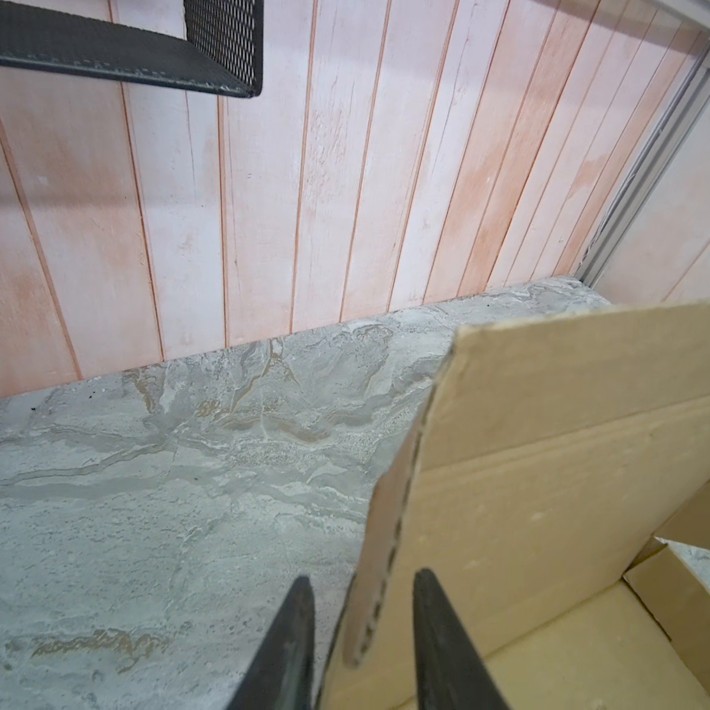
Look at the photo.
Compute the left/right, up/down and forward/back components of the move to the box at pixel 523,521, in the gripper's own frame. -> 0.062 metres to the right, 0.030 metres down, 0.049 metres forward
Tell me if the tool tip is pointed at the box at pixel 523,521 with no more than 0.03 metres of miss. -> no
